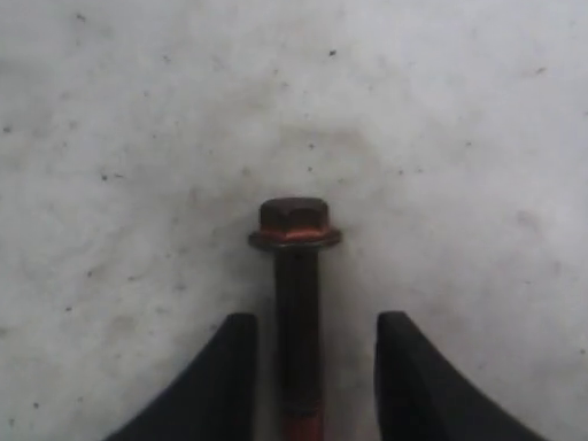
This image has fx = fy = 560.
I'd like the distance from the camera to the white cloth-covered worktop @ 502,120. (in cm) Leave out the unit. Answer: 13.5
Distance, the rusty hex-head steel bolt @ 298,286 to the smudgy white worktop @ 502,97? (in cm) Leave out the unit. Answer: 6.8
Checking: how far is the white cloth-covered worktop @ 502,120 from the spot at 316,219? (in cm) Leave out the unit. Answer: 5.4
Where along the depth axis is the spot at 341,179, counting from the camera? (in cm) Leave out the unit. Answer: 13.3
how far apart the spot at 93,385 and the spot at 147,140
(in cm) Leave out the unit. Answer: 5.6
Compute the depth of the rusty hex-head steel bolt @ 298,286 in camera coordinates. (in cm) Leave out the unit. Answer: 12.3
